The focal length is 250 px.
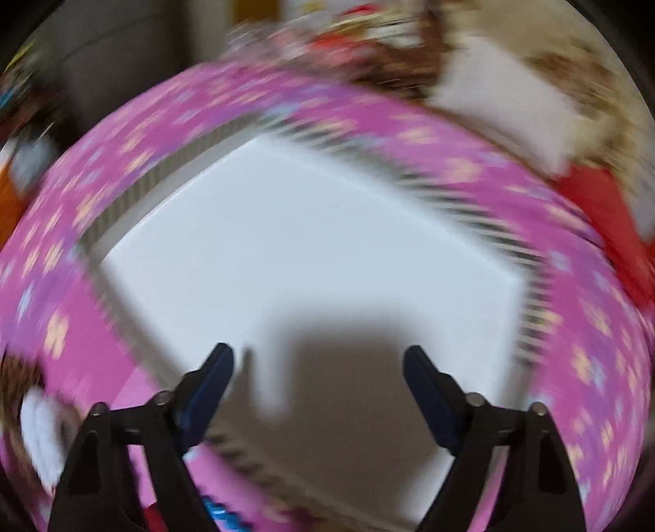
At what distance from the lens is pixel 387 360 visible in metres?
0.14

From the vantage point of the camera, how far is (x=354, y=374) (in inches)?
5.39

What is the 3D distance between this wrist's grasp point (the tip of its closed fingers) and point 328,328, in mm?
23

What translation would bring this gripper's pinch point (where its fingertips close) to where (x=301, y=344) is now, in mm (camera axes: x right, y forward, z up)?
(-9, 15, -2)

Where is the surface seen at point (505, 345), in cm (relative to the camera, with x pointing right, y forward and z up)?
(13.8, 14.0, -4.7)

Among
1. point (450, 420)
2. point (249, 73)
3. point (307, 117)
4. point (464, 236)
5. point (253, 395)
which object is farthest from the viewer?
point (249, 73)

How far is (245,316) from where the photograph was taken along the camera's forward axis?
0.496ft

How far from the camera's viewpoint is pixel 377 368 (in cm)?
13.9

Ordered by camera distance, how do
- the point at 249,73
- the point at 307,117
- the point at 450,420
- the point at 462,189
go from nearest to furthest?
1. the point at 450,420
2. the point at 462,189
3. the point at 307,117
4. the point at 249,73

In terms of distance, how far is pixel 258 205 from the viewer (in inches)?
7.72

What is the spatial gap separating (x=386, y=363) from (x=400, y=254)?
0.08 meters

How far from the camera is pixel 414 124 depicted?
0.31 m

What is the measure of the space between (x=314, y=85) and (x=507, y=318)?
50.9cm

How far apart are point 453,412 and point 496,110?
0.70 meters

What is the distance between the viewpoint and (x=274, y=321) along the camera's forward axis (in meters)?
0.15

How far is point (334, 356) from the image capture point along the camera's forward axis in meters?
0.14

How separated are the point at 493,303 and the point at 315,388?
150 millimetres

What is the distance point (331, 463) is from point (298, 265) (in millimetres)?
128

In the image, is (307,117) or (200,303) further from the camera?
(307,117)

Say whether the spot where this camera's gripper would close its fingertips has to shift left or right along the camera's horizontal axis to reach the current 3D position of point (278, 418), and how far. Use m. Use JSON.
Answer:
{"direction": "left", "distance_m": 0.022}

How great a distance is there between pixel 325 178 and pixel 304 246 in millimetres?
80

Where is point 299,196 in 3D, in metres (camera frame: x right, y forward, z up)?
(-0.014, 0.202, 0.070)

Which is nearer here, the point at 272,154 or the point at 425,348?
the point at 425,348

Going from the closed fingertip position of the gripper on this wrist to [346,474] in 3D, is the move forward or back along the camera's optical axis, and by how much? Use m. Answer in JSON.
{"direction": "back", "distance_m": 0.022}

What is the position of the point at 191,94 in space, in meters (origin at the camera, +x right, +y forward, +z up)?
(-0.256, 0.363, 0.382)

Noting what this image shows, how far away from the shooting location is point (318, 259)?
0.568 feet
